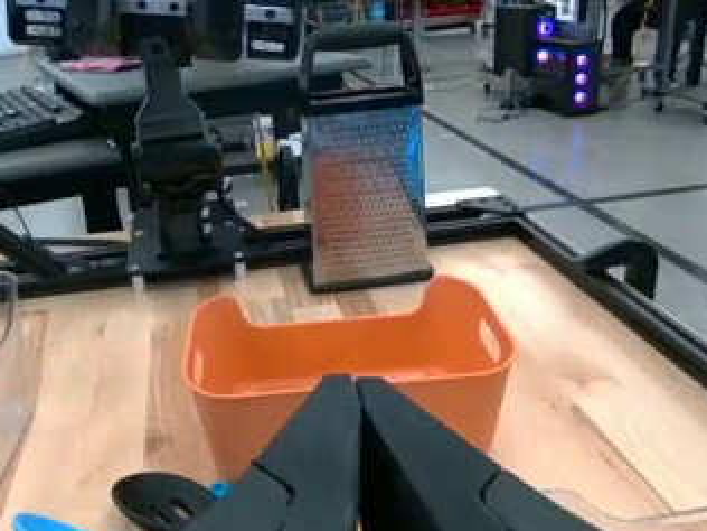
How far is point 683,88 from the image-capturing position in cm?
484.0

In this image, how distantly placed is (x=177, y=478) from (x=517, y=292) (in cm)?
38.5

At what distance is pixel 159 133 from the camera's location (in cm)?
69.8

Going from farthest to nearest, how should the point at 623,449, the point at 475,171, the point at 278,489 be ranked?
the point at 475,171
the point at 623,449
the point at 278,489

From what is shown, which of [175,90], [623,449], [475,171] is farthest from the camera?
[475,171]

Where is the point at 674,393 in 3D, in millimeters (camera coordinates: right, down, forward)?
(228, 92, 542)

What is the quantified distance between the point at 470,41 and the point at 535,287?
5.650 m

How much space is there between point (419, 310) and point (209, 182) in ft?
0.953

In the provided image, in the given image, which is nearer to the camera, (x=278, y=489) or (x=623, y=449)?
(x=278, y=489)

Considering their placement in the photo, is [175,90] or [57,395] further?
[175,90]

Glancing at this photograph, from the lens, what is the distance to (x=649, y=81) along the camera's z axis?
503.6 centimetres

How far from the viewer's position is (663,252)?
2.864m

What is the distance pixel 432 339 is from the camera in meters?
0.574

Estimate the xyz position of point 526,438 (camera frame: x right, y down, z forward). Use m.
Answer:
(0.115, 0.116, 0.499)

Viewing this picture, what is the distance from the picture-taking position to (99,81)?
1131mm

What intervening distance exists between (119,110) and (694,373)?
0.812 m

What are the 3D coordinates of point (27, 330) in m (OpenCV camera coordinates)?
(-0.308, 0.061, 0.664)

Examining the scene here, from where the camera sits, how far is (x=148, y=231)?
2.663ft

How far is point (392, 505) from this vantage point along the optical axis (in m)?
0.080

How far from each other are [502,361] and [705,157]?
3835 millimetres

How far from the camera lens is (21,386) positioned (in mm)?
561

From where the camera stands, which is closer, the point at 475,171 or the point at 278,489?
the point at 278,489

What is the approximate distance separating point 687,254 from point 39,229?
8.194 feet
